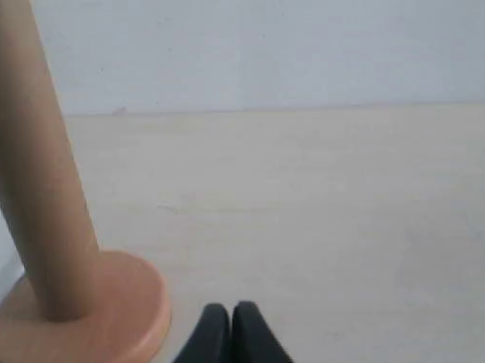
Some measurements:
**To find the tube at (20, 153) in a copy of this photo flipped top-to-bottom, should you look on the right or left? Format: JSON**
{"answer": "left"}

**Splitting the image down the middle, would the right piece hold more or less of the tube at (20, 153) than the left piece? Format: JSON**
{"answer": "less"}

